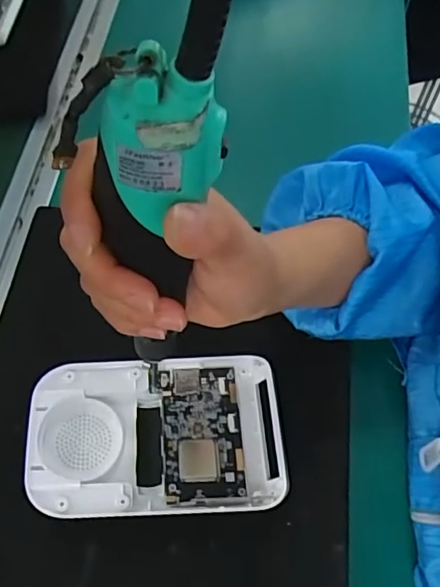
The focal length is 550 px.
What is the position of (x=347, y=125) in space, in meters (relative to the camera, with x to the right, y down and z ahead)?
(0.209, -0.279, 0.940)

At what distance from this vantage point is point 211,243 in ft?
0.652

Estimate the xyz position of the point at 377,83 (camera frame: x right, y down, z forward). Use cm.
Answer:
(24.4, -33.0, 89.6)

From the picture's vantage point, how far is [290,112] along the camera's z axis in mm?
865

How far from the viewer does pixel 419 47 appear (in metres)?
0.870

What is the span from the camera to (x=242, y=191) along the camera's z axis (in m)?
0.971

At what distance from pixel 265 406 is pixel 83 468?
0.122 meters

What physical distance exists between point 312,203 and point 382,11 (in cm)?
57.8

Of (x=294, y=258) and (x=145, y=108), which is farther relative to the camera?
(x=294, y=258)

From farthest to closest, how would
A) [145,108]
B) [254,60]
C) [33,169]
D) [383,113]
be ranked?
[383,113] → [254,60] → [33,169] → [145,108]

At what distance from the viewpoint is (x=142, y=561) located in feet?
1.020

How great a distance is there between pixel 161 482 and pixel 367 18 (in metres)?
0.708

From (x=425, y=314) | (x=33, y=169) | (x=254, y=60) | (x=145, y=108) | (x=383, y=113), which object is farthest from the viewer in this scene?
(x=383, y=113)

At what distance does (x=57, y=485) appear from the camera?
318mm

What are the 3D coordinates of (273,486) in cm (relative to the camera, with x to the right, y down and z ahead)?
(3.1, 11.3, 32.6)

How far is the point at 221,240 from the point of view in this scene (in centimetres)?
20.0

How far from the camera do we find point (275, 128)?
2.886 feet

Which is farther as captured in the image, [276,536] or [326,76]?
[326,76]

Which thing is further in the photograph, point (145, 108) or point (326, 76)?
point (326, 76)

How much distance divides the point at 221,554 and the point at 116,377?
0.407 ft

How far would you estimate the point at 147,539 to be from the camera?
0.316 m

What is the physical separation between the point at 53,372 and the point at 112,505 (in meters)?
0.092

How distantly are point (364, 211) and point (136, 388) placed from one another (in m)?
0.179
